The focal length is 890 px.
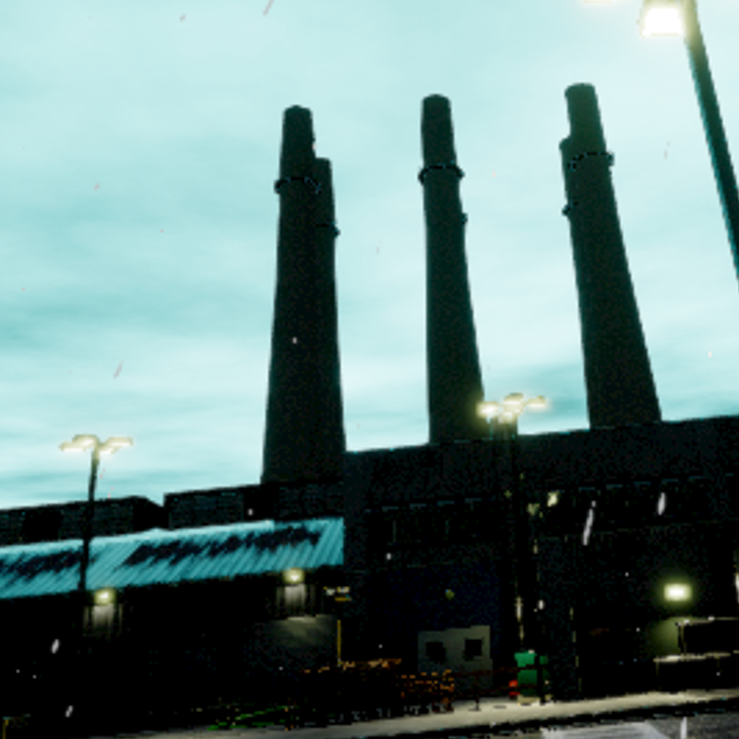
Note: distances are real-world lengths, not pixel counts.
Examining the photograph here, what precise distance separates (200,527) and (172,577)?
9.23 m

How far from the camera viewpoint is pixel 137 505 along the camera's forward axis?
54.2 metres

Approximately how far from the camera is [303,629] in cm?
4855

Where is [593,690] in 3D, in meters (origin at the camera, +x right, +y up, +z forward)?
(7.67, -10.15, 31.20)

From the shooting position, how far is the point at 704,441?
3988 cm

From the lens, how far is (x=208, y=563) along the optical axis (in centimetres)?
4537

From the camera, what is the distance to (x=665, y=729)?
24.0m

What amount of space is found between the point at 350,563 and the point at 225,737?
380 inches

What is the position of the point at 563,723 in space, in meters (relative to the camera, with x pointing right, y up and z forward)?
(5.70, -9.54, 26.90)

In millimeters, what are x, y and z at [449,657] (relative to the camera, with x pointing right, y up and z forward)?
(3747, -11356, 39926)

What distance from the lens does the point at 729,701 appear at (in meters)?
26.3

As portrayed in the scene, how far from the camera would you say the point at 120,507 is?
54514 mm

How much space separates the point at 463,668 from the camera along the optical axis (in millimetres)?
39733

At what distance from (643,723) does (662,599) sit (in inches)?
260

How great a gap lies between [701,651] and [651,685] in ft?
7.09

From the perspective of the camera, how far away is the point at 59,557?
162 feet
